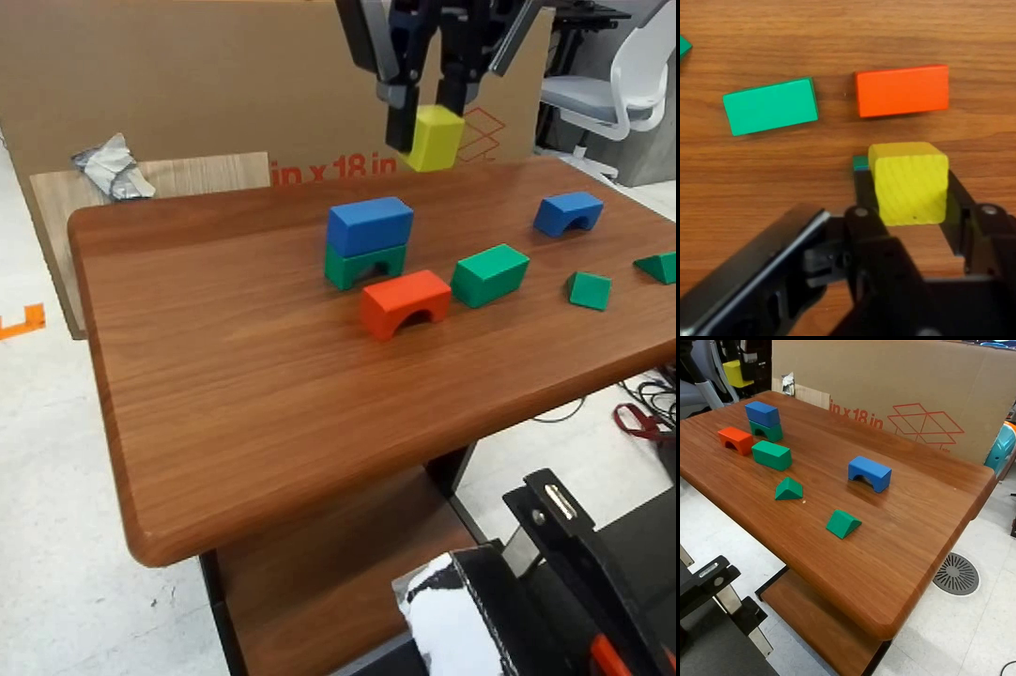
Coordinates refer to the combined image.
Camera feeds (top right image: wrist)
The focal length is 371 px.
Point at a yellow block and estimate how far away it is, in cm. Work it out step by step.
Position in the image: (911, 187)
Edge pixels: (874, 185), (947, 182)
Apparent size = √((947 − 874)² + (185 − 182)²) = 73 px
Real size ≈ 3.0 cm
Distance from the camera = focal length × real size ÷ apparent size = 371 × 3.0 ÷ 73 = 15.2 cm
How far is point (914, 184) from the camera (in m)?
0.154
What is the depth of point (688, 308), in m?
0.084
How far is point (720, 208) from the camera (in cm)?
30.0
